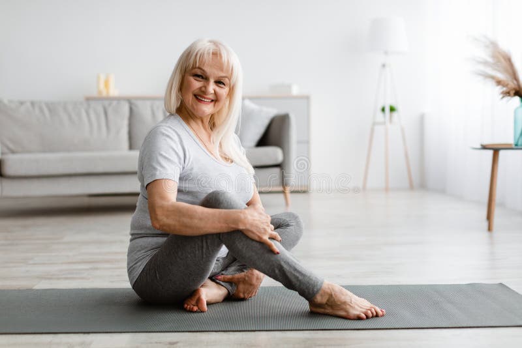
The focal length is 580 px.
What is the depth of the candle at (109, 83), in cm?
574.2
